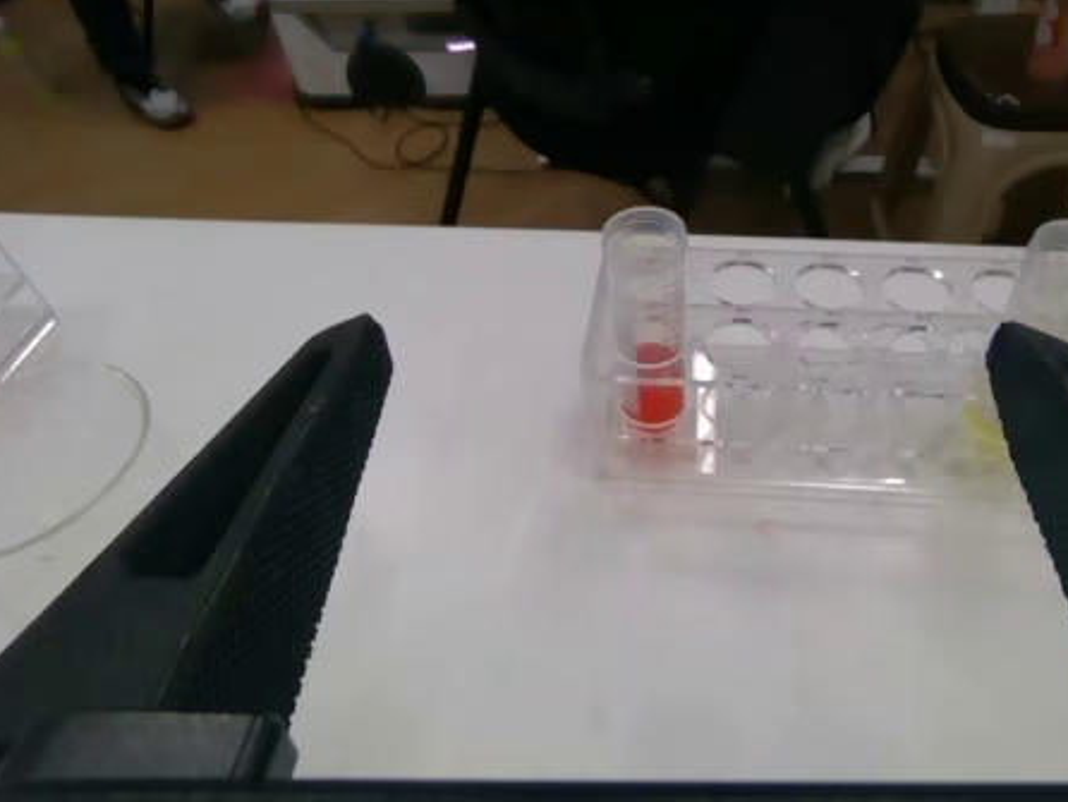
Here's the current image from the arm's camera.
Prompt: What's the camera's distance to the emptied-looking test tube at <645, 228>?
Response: ~11.1 in.

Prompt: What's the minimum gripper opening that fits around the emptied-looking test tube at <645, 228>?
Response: ~1.1 in.

